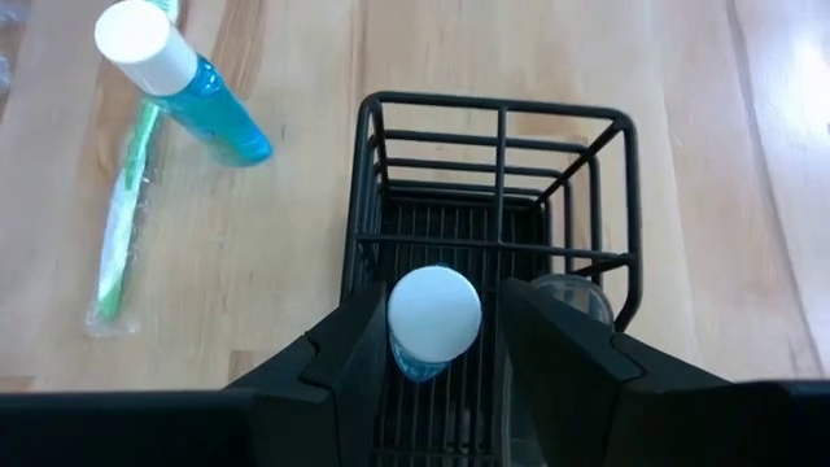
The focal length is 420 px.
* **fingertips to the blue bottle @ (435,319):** 1.9 centimetres.
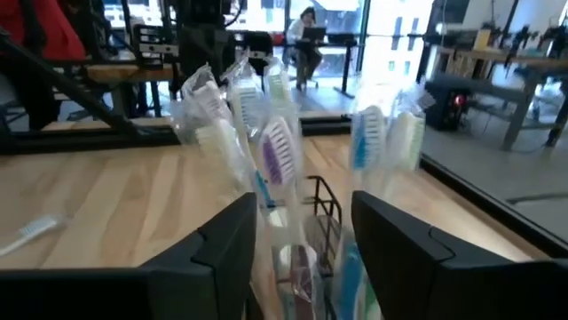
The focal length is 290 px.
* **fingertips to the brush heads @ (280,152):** 3.1 centimetres.
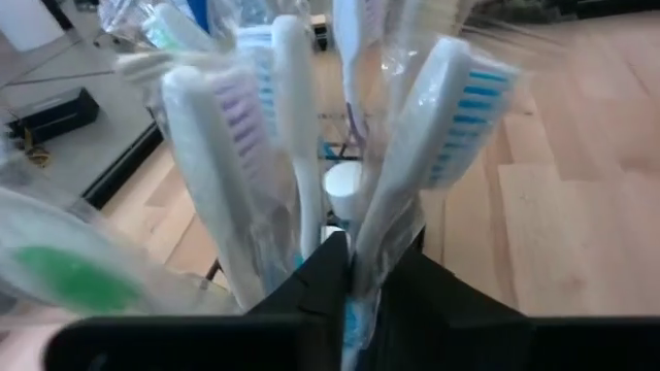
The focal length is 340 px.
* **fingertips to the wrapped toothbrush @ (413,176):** 3.6 centimetres.
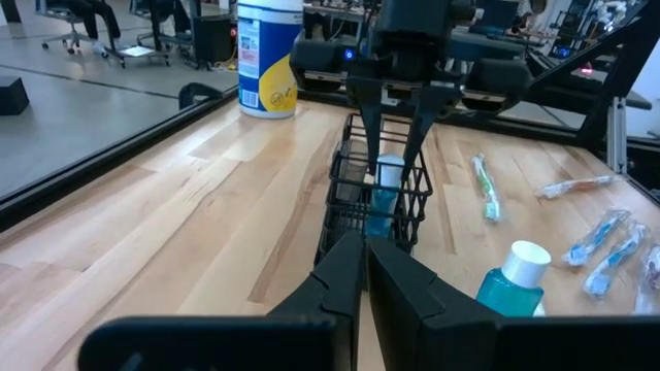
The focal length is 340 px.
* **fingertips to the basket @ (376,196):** 17.4 centimetres.
